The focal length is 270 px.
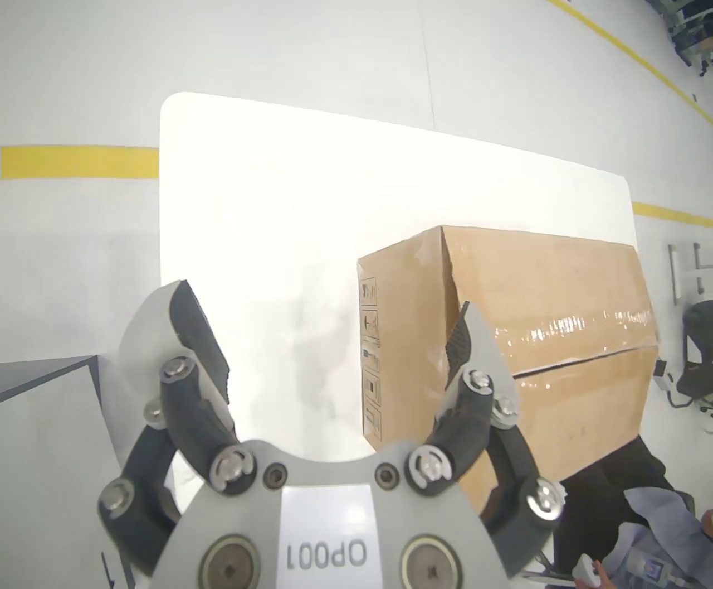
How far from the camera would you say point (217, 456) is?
6.1 centimetres

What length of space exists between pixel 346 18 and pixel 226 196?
1.291 m

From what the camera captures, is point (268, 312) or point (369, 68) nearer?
point (268, 312)

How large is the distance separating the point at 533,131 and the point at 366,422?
187.5 centimetres

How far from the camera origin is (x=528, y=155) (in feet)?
1.575

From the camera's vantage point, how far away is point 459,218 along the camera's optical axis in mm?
419

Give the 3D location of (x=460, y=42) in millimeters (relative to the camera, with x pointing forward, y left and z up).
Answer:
(1275, -626, 1265)

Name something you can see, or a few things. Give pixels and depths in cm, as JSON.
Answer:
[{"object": "box", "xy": [517, 334], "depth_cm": 21.6}]

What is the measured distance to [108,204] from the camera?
0.754 m

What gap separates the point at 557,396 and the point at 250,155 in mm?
408

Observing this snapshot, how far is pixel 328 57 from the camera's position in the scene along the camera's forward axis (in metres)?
1.025

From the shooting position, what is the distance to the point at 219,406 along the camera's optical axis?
0.079m

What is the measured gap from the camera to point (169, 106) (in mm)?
291

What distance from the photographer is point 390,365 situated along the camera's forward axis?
0.282 metres

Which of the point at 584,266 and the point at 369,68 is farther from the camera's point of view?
the point at 369,68

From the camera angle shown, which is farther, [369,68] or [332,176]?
[369,68]

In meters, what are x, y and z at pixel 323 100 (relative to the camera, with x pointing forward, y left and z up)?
(1.015, 0.057, 0.737)

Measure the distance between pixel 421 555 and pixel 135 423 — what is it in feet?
3.297
